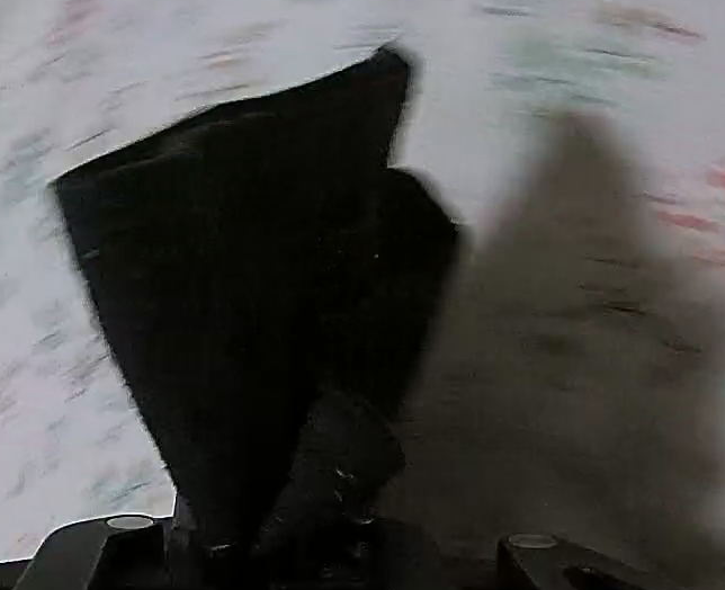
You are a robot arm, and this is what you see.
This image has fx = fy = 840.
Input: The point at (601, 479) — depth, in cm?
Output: 18.5 centimetres
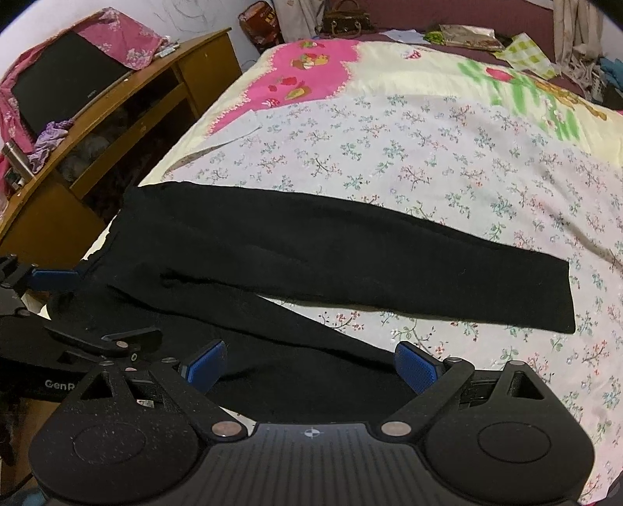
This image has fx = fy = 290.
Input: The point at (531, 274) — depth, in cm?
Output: 31.6 centimetres
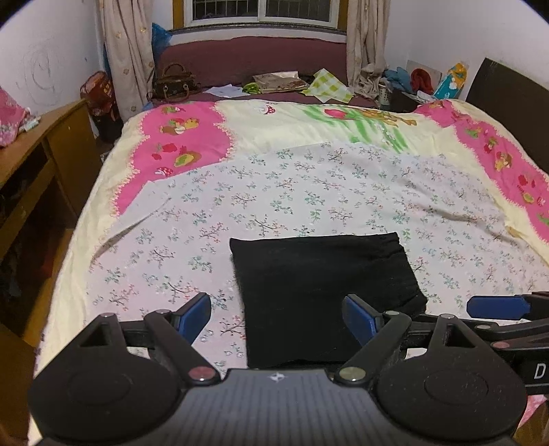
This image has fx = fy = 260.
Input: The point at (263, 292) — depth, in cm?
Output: 33.7 centimetres
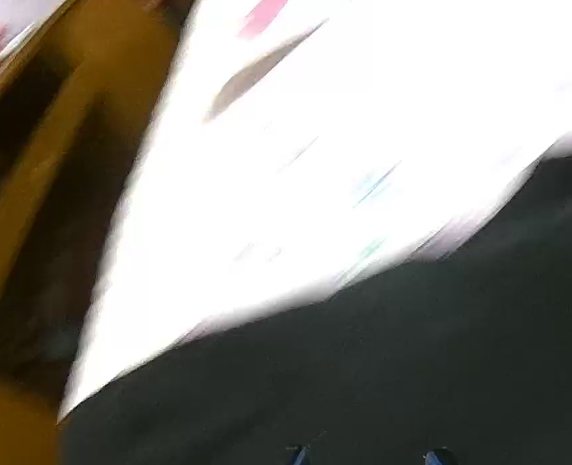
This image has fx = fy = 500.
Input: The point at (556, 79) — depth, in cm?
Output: 23.1 centimetres
